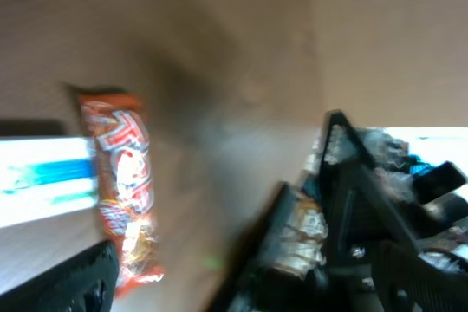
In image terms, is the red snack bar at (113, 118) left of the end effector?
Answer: yep
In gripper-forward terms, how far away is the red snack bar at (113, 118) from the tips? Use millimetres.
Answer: 148 millimetres
